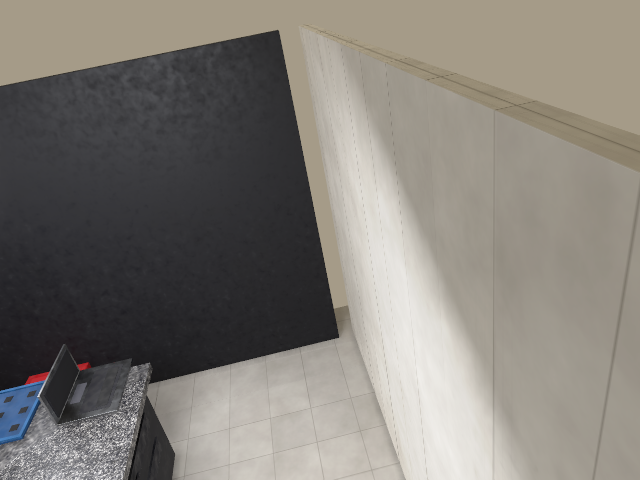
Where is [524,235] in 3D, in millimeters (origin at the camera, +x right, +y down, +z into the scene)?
(311, -7, 720)

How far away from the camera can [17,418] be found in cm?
274.2

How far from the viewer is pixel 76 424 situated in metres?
2.641

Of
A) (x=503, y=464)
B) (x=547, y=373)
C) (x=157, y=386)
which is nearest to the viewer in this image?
(x=547, y=373)

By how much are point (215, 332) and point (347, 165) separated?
2131mm

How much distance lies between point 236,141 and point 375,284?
4.893 feet

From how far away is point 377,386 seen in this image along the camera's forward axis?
3.200 metres

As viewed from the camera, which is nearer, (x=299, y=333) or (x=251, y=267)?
(x=251, y=267)

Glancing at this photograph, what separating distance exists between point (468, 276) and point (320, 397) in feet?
9.030

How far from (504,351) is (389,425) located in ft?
7.685

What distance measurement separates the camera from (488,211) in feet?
2.715

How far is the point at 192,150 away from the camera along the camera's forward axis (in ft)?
10.305

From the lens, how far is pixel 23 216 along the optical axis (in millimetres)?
3161

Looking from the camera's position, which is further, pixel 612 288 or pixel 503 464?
pixel 503 464

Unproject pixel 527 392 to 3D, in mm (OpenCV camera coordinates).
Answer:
(368, 270, 839)

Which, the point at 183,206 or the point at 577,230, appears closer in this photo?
the point at 577,230

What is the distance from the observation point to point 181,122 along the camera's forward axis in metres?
3.049

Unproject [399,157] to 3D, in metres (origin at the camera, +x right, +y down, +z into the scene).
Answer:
(0.222, -0.231, 1.324)

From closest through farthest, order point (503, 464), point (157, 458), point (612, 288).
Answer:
point (612, 288), point (503, 464), point (157, 458)

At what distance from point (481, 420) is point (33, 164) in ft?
10.010

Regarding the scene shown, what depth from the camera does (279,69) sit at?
118.05 inches

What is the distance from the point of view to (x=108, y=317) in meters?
3.608

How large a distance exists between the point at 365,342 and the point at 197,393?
1.456 metres
